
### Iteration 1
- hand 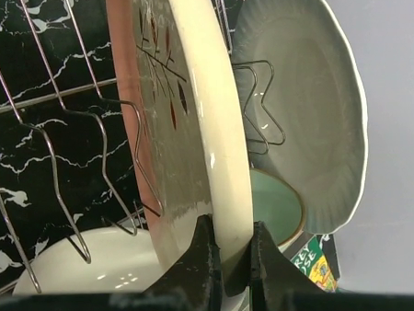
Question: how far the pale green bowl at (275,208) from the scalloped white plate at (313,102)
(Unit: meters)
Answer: 0.096 m.


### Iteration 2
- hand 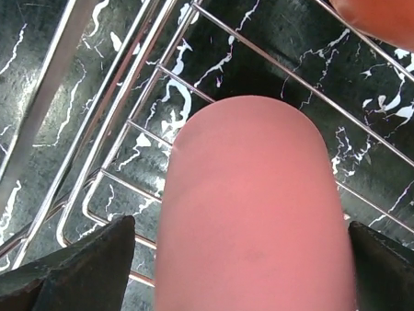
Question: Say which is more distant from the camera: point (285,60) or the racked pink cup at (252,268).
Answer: Point (285,60).

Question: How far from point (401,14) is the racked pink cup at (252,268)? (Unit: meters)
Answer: 0.081 m.

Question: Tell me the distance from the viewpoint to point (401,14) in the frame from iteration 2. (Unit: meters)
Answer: 0.097 m.

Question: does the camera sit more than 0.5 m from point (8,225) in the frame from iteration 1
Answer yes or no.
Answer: No.

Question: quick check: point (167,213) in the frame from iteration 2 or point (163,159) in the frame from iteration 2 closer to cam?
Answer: Point (167,213) in the frame from iteration 2.

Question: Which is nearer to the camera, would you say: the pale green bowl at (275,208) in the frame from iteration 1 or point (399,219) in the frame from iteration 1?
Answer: The pale green bowl at (275,208) in the frame from iteration 1.

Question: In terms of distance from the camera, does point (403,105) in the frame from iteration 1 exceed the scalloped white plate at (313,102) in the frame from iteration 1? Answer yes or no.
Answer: Yes.

